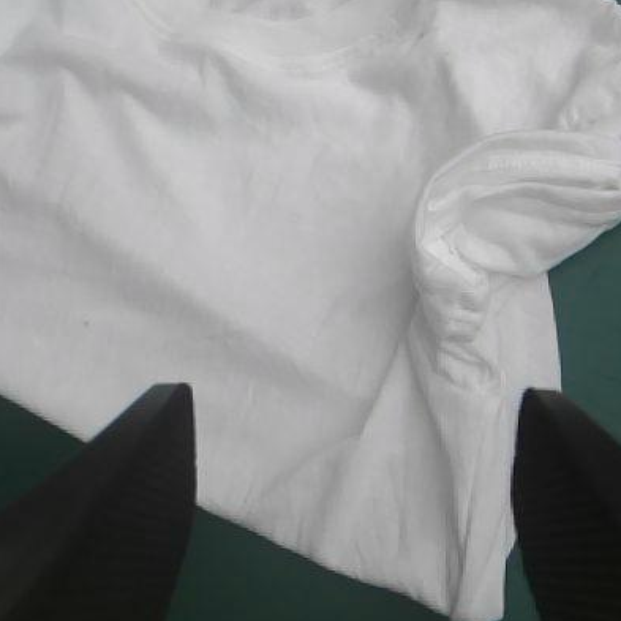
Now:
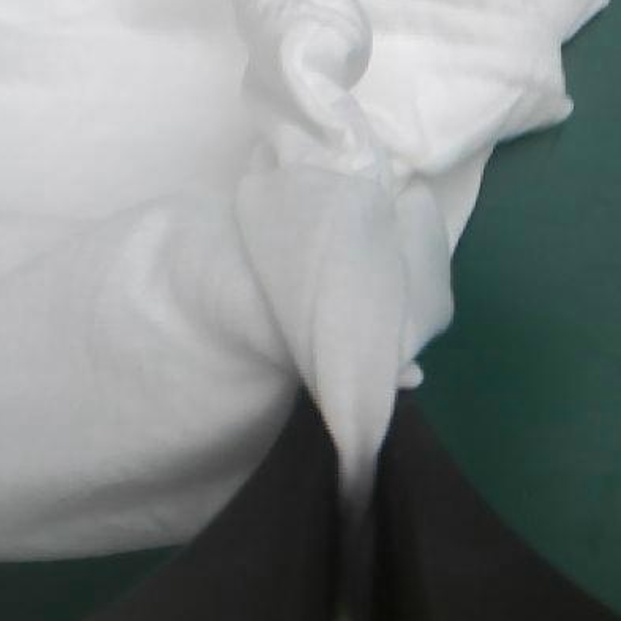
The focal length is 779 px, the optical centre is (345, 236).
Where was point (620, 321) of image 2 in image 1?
[613, 423]
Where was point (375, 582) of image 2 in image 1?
on the gripper
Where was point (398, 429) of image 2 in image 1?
on the gripper
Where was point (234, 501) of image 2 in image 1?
on the gripper
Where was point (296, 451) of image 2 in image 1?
on the gripper
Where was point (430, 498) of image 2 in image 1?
on the gripper
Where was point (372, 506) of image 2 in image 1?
on the gripper
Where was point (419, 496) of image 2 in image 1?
on the gripper
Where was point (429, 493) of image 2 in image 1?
on the gripper
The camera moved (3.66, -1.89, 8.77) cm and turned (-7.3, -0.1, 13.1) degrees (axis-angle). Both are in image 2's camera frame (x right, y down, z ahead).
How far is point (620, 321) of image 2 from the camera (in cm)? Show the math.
Match in image 1: (613, 423)
Lens distortion: small
Corrected for the turn = (613, 423) rotated by (7.3, 0.1, -13.1) degrees = (634, 257)
Parallax in y = 257 - 321 = -64 px
Pixels from centre = 257 - 236 = 21 px
Depth = (focal length * move down - pixels from centre * move ahead) / parallax = (779 * (-1.89) - 21 * 8.77) / (-64) = (-1472.31 - 184.17) / (-64) = -1656.48 / (-64) = 25.9 cm
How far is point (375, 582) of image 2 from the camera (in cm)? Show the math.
Match in image 1: it moves with the camera, so can't triangulate
Depth by eye ≈ 9.8 cm
